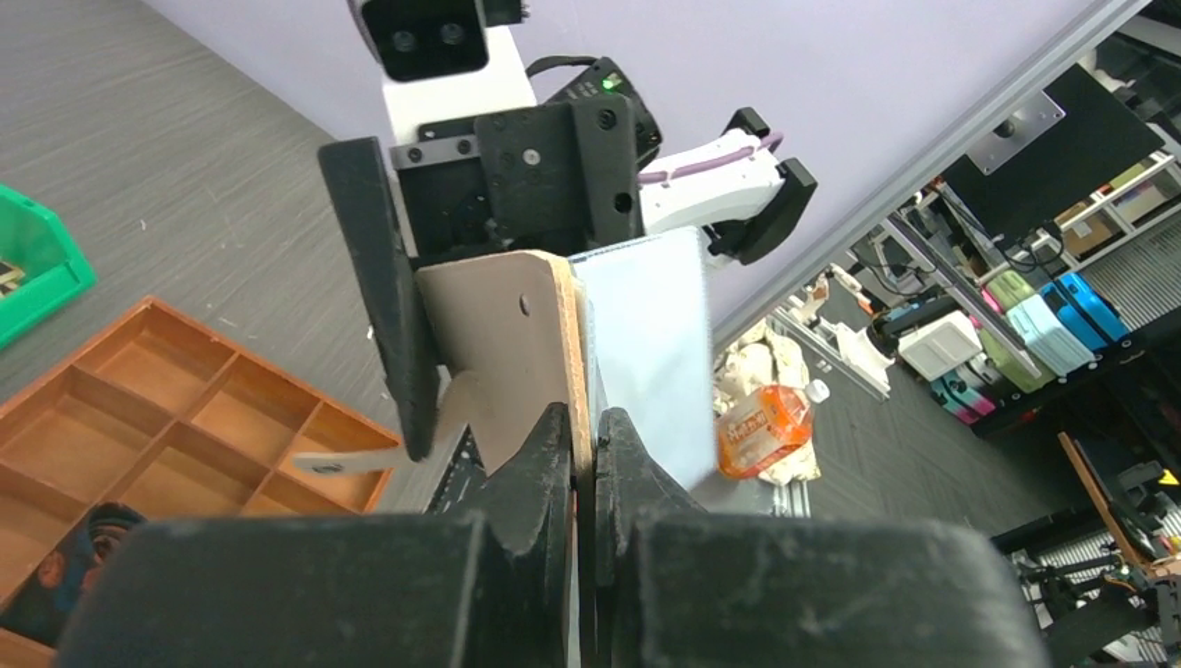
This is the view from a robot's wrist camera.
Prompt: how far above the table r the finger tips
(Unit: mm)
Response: 449

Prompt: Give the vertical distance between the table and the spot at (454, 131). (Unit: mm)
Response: 424

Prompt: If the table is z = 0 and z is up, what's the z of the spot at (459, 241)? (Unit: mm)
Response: 390

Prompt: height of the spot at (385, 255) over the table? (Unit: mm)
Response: 399

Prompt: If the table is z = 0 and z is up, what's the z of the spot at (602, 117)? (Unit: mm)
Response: 468

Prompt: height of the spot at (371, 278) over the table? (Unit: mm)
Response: 392

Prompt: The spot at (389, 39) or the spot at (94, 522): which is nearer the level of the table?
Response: spot at (94, 522)

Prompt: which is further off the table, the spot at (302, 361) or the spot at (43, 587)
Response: spot at (43, 587)

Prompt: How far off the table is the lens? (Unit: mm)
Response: 546

